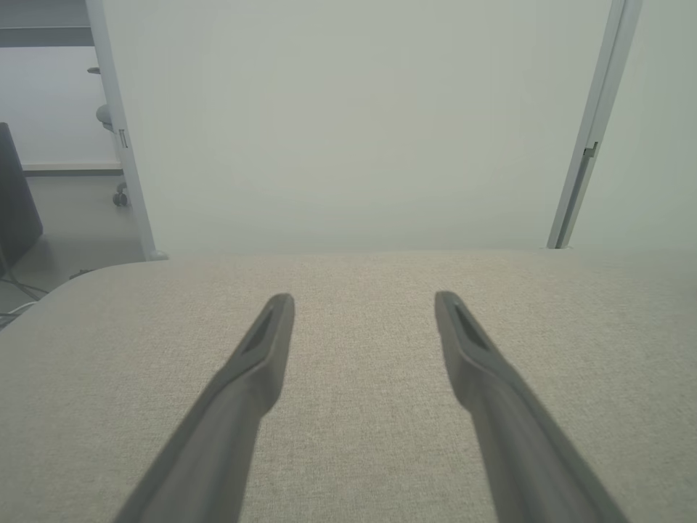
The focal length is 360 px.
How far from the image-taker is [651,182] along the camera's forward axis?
2.853ft

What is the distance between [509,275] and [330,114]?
0.504 metres

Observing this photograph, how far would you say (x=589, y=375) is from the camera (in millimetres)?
295

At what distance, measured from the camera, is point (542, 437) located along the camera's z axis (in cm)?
5.9

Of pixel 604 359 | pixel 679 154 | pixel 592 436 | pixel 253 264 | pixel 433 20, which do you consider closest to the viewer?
pixel 592 436

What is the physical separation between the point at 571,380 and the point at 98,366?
418mm

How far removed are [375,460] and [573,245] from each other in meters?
0.928

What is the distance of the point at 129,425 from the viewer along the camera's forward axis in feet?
0.861

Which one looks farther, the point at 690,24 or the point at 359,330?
the point at 690,24

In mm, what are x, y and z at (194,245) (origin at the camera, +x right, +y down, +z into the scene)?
(-359, -37, 858)

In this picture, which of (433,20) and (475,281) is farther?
(433,20)

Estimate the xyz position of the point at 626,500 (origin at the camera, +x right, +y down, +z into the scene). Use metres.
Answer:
(0.181, 0.156, 0.205)

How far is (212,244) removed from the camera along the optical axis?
85.8cm

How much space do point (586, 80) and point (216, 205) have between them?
87.0cm

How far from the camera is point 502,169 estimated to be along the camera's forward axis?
83.1 centimetres

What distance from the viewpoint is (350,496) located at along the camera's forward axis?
216mm

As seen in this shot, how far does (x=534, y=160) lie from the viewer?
828 mm
